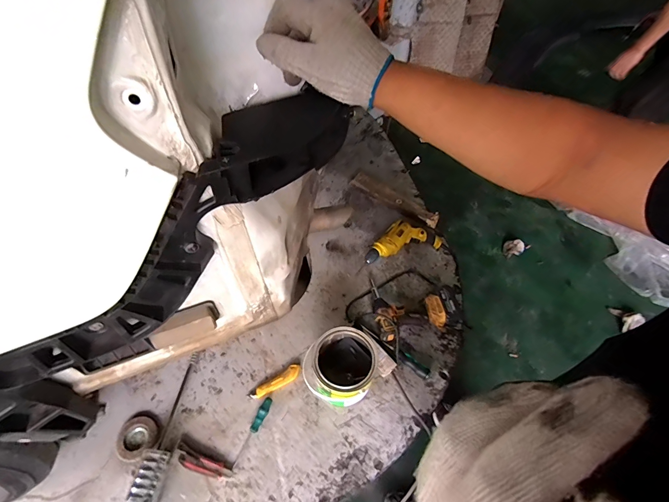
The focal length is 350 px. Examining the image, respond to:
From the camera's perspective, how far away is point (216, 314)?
1.710 feet

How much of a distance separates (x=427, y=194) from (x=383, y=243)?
96.9cm

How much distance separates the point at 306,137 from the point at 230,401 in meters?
0.77

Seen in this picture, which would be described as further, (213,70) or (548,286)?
(548,286)

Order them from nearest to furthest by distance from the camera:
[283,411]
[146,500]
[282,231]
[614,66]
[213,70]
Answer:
1. [213,70]
2. [282,231]
3. [146,500]
4. [283,411]
5. [614,66]

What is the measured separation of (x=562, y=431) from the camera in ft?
0.39

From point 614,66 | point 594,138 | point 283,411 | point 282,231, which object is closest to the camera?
point 594,138

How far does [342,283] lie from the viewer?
3.684 feet

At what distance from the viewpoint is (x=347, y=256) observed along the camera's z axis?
1191 millimetres

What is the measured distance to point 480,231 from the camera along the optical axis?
76.98 inches

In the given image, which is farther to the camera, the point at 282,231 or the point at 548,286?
the point at 548,286

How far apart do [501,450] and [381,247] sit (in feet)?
3.38

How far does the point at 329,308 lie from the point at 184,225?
783 mm

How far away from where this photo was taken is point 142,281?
1.219 ft

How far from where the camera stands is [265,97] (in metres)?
0.41

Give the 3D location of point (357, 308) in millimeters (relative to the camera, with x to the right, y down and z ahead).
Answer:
(72, 178, 1073)

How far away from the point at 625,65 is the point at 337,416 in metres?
1.82

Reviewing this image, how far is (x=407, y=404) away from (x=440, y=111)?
2.567 feet

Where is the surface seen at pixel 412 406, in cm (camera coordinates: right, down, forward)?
(20.6, 40.8, 90.8)

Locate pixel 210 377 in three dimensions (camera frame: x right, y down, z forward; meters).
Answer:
(-0.339, 0.346, 0.945)

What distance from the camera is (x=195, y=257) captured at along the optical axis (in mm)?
392

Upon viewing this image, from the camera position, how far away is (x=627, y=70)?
145.6 cm

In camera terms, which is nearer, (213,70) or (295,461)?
(213,70)
